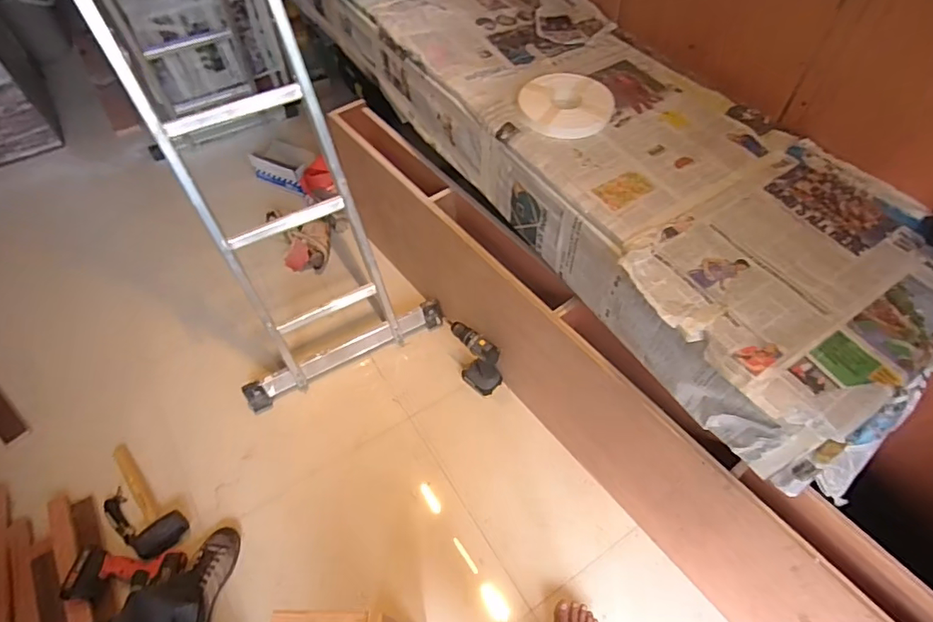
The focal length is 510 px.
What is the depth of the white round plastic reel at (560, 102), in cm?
104.1
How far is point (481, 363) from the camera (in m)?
1.46
